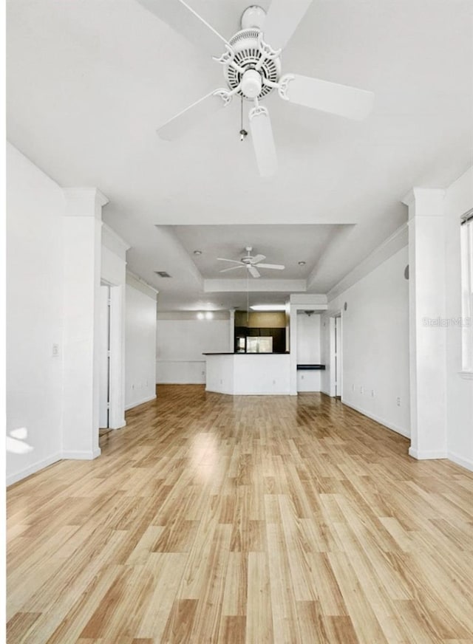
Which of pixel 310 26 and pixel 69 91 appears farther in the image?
pixel 69 91

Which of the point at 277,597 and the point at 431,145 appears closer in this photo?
the point at 277,597

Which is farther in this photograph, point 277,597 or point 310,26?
point 310,26

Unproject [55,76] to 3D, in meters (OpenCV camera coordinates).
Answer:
(-1.00, -1.36, 2.29)

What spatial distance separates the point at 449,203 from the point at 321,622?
3.54 meters

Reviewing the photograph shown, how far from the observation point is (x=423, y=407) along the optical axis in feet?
12.4

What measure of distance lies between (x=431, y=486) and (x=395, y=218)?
2.84 m

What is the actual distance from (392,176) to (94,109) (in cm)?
242

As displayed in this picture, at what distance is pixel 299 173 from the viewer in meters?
3.52

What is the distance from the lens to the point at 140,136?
290 cm

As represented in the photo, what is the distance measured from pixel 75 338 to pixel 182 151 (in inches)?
76.1

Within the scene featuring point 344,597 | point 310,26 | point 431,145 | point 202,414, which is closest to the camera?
point 344,597

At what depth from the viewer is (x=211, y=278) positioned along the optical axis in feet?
30.1

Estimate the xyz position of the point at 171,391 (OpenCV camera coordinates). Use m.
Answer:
(-1.72, 1.84, 11.00)

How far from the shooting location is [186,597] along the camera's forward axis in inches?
63.8

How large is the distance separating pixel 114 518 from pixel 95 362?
1770mm

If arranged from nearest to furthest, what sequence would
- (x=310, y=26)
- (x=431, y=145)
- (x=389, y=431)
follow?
(x=310, y=26)
(x=431, y=145)
(x=389, y=431)

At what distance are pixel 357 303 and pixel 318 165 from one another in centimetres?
402

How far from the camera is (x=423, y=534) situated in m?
2.18

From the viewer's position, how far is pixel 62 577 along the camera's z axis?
5.74 feet

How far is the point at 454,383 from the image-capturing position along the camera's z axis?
12.0 feet

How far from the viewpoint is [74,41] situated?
6.69ft

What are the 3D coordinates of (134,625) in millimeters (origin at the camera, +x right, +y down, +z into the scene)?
(-356, 1059, 1440)
